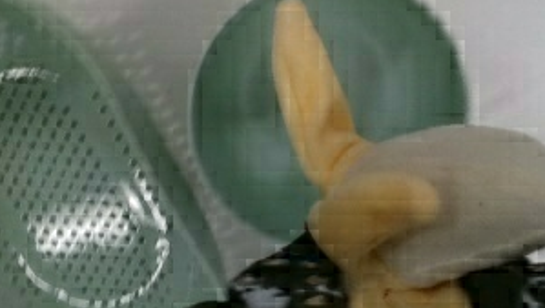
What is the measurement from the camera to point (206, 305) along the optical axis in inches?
4.25

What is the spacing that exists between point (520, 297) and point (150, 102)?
23.1 cm

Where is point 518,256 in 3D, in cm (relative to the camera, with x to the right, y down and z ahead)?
(6.1, 2.6, 14.1)

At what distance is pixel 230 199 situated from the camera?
11.98 inches

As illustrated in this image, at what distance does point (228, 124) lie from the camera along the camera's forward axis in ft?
1.023

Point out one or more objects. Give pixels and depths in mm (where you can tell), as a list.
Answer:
- mug (398, 68)
- banana (390, 212): 137 mm

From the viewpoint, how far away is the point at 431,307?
140 mm

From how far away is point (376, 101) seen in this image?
1.012 feet

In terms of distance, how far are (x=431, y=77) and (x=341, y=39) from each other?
54mm

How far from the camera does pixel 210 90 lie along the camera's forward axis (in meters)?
0.314

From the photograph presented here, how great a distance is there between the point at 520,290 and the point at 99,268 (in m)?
0.219

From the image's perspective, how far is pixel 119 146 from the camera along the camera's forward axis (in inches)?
11.38

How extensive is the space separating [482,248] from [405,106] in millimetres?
180

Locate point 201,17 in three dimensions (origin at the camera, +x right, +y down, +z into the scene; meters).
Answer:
(-0.041, -0.079, 0.324)

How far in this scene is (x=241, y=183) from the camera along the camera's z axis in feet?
1.004
